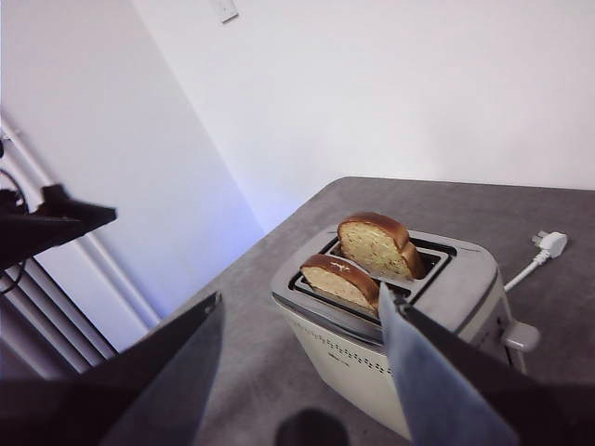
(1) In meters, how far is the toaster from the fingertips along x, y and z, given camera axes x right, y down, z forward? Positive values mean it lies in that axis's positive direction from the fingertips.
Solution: (0.140, 0.039, 0.246)
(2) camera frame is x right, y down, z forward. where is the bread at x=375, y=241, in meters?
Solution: (0.078, 0.022, 0.468)
